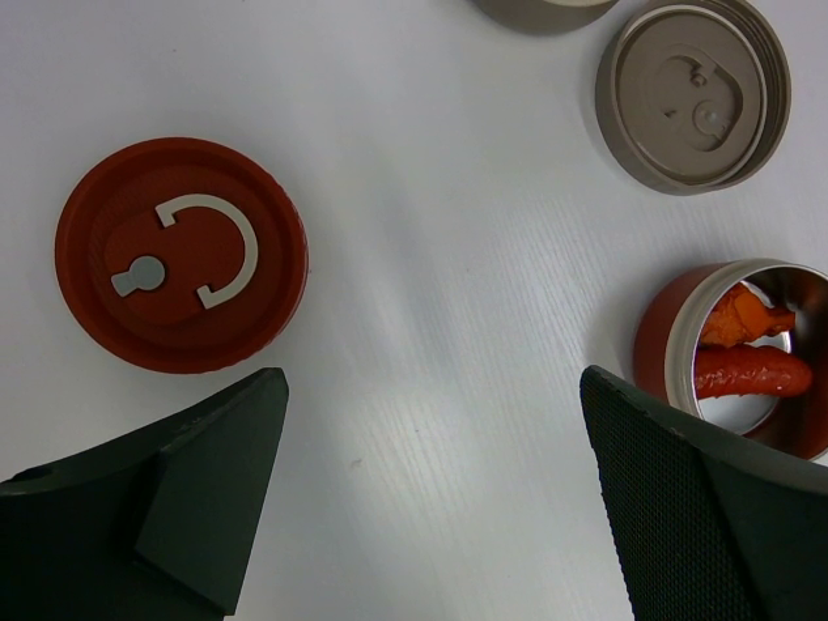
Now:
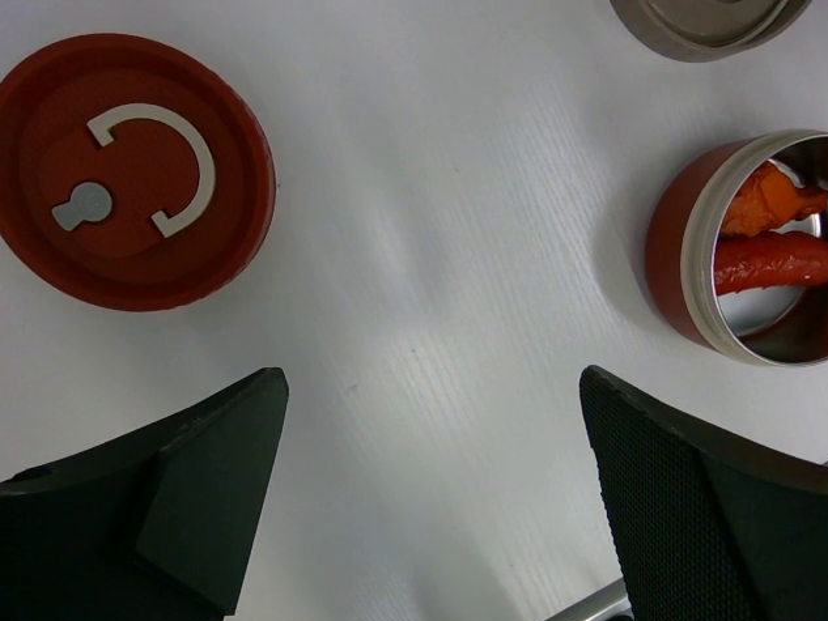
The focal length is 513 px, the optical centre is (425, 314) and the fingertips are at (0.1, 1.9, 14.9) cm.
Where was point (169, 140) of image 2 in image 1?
[222, 226]
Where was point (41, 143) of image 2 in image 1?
[112, 220]
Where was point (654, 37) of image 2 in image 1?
[642, 173]
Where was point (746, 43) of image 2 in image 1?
[718, 184]
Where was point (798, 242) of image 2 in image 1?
[770, 355]
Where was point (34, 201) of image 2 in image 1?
[97, 269]
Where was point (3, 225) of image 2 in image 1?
[67, 288]
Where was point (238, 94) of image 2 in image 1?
[286, 193]
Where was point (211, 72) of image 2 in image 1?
[265, 173]
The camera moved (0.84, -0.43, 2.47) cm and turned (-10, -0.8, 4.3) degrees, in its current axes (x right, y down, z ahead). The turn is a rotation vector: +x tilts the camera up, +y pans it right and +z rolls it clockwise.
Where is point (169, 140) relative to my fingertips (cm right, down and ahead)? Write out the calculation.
In image 1: (222, 226)
Lens distortion: small
With the camera's turn undone = (222, 226) rotated by (10, 0.8, -4.3) degrees = (212, 147)
Disparity in x = 212 - 169 = 43 px
Pixels from centre = 212 - 425 = -213 px
Depth = (focal length · move right - pixels from centre · move ahead) / disparity = (513 · 0.84 - (-213) · 2.47) / 43 = (430.92 - (-526.11)) / 43 = 957.03 / 43 = 22.3 cm
Right of the camera ≈ -11.3 cm
Down from the camera ≈ -7.7 cm
Offset = (right, down, depth) - fingertips = (-11.3, -7.7, 22.3) - (0.1, 1.9, 14.9) = (-11.4, -9.6, 7.4) cm
If I closed now, would that point be between the fingertips? no
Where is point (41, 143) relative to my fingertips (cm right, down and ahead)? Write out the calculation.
In image 1: (112, 220)
Lens distortion: small
With the camera's turn undone = (112, 220) rotated by (10, 0.8, -4.3) degrees = (98, 150)
Disparity in x = 98 - 41 = 57 px
Pixels from centre = 98 - 425 = -327 px
Depth = (focal length · move right - pixels from centre · move ahead) / disparity = (513 · 0.84 - (-327) · 2.47) / 57 = (430.92 - (-807.69)) / 57 = 1238.61 / 57 = 21.7 cm
Right of the camera ≈ -16.5 cm
Down from the camera ≈ -7.4 cm
Offset = (right, down, depth) - fingertips = (-16.5, -7.4, 21.7) - (0.1, 1.9, 14.9) = (-16.6, -9.3, 6.8) cm
If I closed now, would that point be between the fingertips? no
